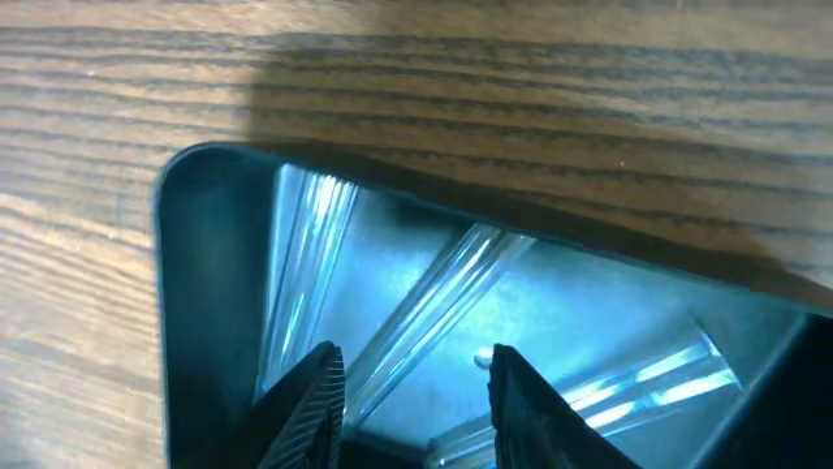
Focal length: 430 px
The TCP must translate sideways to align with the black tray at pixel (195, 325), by 6.8 centimeters left.
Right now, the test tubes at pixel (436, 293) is 4.9 centimeters from the gripper tips.
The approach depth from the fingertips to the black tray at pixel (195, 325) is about 2.7 centimeters.
